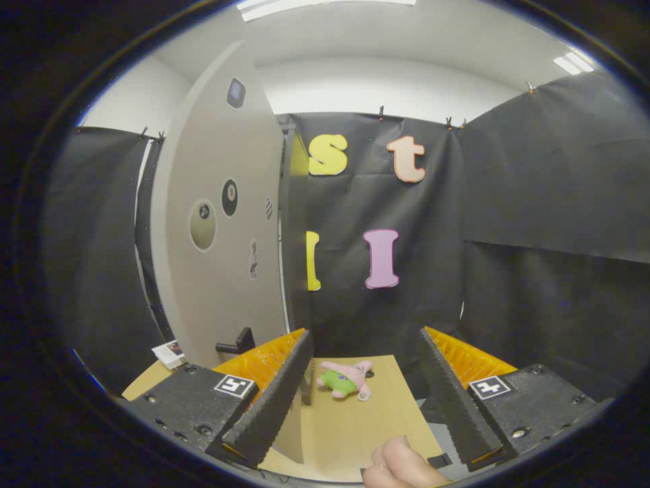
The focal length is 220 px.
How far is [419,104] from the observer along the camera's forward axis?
94.8 cm

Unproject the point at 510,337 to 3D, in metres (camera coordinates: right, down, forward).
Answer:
(0.713, 0.427, 0.567)

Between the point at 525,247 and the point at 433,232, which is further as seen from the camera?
the point at 433,232

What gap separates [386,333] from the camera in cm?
98.6

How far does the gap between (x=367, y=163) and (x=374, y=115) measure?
1.114 ft

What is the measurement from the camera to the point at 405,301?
0.969 m

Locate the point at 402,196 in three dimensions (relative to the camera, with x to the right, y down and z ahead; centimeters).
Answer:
(35.1, -25.4, 96.2)

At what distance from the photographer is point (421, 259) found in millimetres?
956

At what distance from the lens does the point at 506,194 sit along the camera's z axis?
625 millimetres

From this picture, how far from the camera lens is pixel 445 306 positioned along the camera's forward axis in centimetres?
94.0

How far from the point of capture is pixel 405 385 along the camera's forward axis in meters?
0.606

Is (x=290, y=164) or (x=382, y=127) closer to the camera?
(x=290, y=164)

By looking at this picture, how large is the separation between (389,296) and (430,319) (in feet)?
0.874

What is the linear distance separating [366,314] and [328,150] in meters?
0.918

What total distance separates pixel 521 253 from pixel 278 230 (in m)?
0.815

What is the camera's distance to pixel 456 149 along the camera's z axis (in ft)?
2.949

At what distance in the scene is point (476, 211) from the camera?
824 millimetres

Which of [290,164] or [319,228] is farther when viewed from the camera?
[319,228]

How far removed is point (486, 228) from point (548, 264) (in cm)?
35.2

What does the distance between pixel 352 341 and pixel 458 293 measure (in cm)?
60.5

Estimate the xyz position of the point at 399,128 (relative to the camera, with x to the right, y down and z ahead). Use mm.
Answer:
(351, -685, 945)
